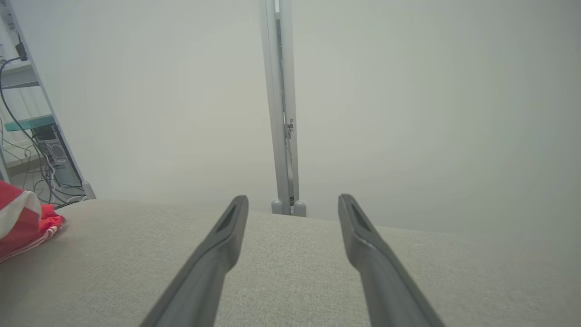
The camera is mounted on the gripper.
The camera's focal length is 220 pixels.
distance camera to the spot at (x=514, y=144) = 48.2 centimeters
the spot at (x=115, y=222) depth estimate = 44.1 centimeters
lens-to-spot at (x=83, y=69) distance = 74.8 centimeters
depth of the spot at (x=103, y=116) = 81.4 centimeters
